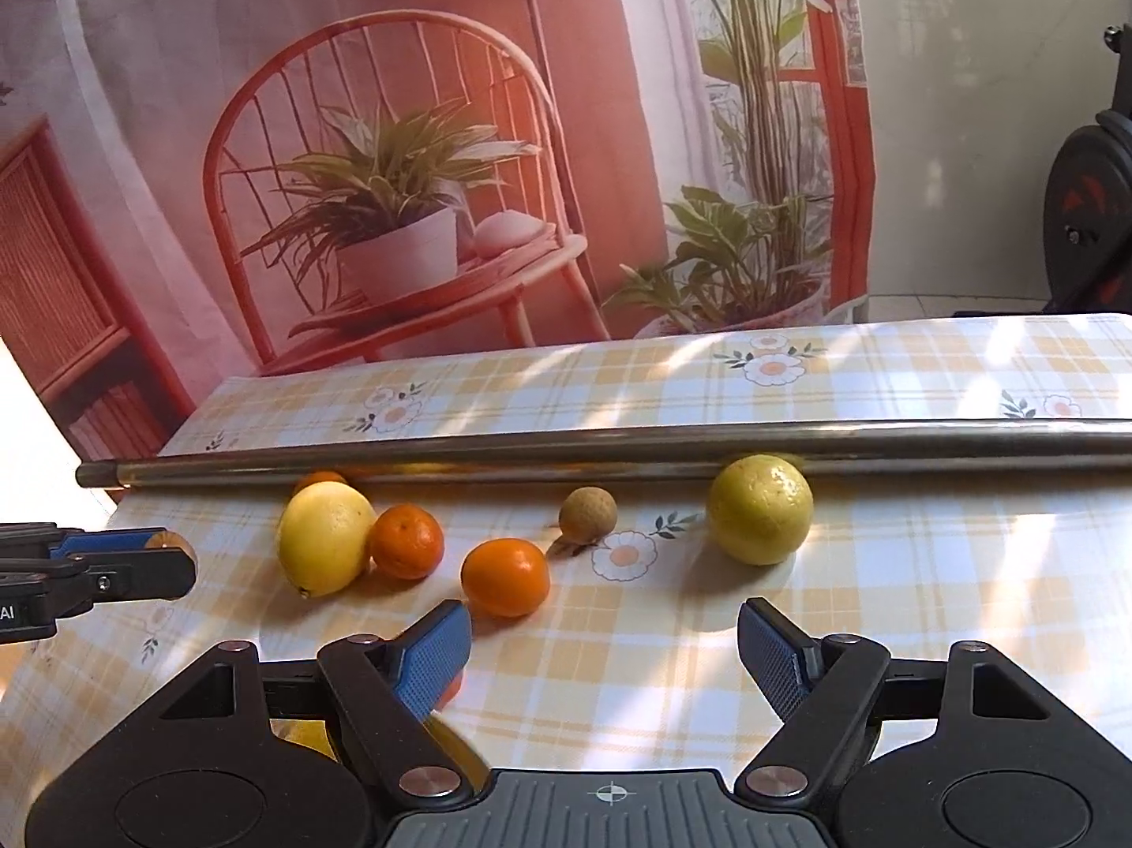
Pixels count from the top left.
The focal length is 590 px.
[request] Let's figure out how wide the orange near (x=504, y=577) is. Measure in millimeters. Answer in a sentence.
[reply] The orange near (x=504, y=577) has a width of 40 mm.
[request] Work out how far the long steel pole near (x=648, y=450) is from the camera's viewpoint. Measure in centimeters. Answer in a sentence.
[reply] From where the picture was taken, the long steel pole near (x=648, y=450) is about 29.1 cm away.
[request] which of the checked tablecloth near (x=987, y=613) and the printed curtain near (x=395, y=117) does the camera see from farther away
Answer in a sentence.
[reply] Depth comparison of the checked tablecloth near (x=987, y=613) and the printed curtain near (x=395, y=117): the farther is the printed curtain.
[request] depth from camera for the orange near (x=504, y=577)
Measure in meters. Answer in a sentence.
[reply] The distance from the camera to the orange near (x=504, y=577) is 0.248 m.
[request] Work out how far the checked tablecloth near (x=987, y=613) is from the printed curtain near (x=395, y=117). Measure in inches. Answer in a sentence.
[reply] Going straight from the checked tablecloth near (x=987, y=613) to the printed curtain near (x=395, y=117) covers 25.8 in.
